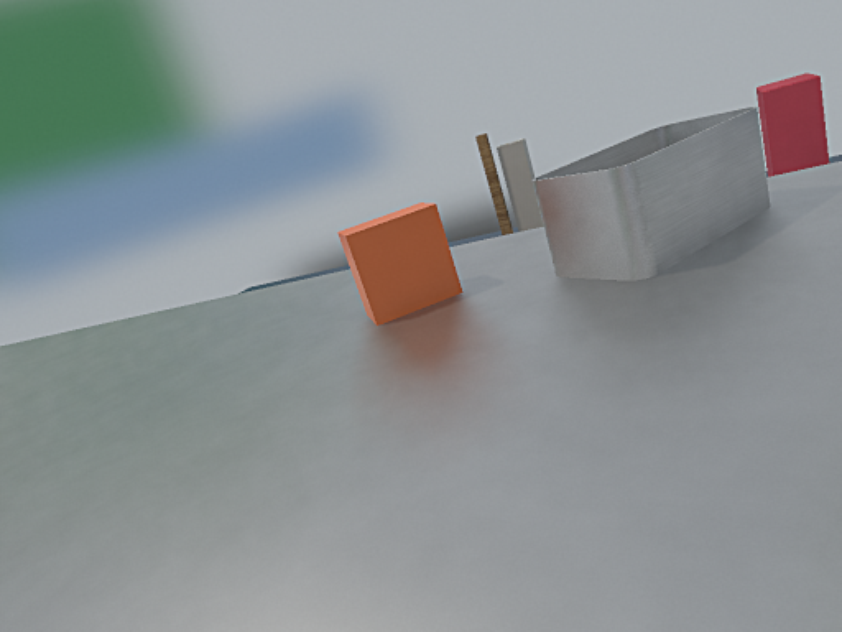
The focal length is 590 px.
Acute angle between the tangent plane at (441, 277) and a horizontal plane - 90 degrees
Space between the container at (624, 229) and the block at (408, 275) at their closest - 3.6 inches
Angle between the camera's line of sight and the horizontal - 16 degrees
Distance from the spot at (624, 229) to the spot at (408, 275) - 7.8 inches
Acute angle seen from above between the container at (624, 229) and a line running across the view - 33 degrees
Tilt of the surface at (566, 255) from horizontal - 90 degrees
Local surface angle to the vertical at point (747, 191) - 0 degrees
